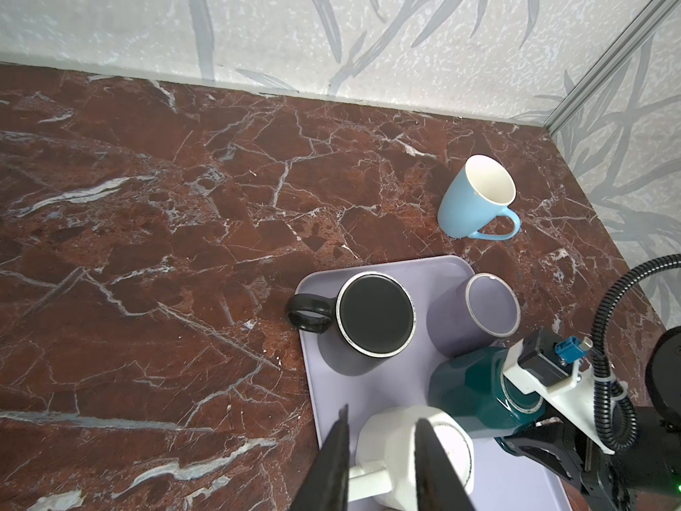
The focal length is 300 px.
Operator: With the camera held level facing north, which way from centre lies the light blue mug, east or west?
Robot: East
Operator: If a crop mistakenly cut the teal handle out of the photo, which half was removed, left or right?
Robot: Right
